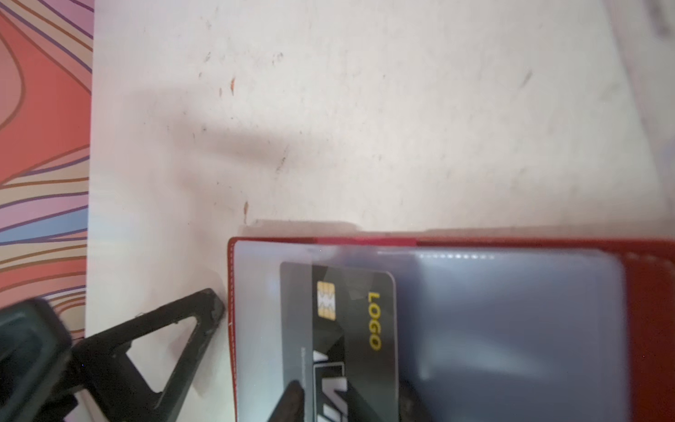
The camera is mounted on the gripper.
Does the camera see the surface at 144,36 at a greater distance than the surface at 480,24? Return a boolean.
true
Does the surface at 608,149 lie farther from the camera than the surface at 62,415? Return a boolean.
false
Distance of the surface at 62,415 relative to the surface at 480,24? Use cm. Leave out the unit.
23.3
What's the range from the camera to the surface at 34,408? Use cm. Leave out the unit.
7.0
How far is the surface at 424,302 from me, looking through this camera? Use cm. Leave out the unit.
8.4
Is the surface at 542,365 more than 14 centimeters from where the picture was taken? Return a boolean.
false
